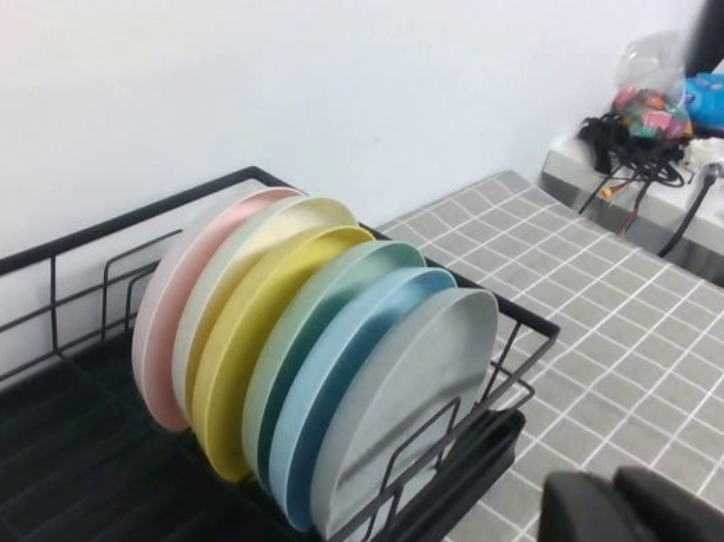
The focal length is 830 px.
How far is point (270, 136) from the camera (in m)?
0.687
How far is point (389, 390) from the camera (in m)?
0.473
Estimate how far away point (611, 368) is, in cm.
74.9
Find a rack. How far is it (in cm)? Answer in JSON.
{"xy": [29, 508], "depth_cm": 52.7}
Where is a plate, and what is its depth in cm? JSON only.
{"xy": [371, 314], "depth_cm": 45.0}
